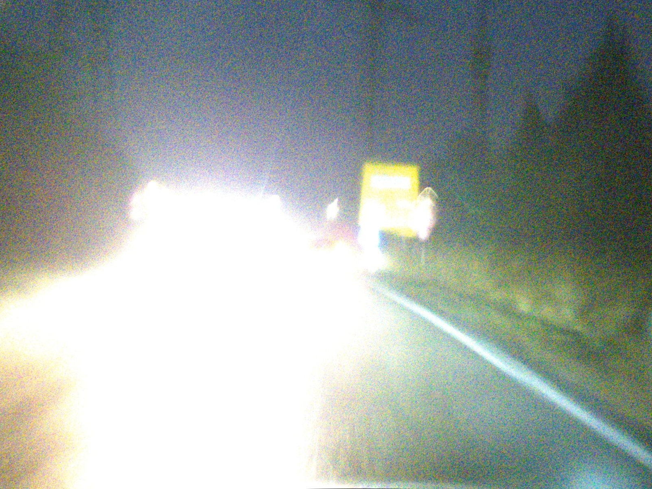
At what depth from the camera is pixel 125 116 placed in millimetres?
29754

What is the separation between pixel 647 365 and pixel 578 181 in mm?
12859

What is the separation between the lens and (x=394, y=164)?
40.8 metres

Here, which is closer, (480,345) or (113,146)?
(480,345)

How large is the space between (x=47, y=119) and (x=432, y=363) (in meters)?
29.3

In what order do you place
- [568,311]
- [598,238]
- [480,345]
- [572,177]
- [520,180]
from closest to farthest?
[480,345] → [568,311] → [598,238] → [572,177] → [520,180]

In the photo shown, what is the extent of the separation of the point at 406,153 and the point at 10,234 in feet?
78.0

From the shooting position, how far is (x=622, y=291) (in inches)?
558

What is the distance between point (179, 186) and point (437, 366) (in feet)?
79.9

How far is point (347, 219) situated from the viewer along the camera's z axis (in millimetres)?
40719

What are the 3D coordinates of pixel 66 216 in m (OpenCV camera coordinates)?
(-12.22, -1.25, 31.61)

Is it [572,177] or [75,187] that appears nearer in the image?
[572,177]

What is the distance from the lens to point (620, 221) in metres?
17.7

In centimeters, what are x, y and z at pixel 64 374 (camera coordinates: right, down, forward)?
(-291, 138, 751)

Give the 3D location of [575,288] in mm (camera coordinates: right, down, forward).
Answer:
(6227, 1056, 16170)

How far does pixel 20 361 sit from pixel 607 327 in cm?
997

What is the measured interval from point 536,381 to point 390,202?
33.8m

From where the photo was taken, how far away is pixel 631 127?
17836mm

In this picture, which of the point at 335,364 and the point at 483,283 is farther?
the point at 483,283

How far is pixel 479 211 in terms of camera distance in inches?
1231

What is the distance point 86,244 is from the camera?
3339 cm

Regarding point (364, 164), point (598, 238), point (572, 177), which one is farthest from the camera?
point (364, 164)

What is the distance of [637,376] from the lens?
7398 mm
